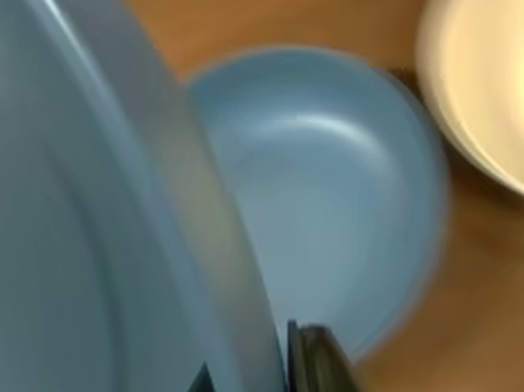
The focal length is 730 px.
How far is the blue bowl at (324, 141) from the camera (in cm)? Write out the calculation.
Actual size ≈ 17.5 cm
Opposite edges: (286, 46), (395, 329)
Apparent size = √((395 - 286)² + (329 - 46)²) = 303 px
Distance from the camera = focal length × actual size / apparent size = 730 × 17.5 / 303 = 42.2 cm
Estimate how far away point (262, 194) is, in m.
0.440
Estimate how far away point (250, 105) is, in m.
0.464
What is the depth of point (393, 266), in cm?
39.0
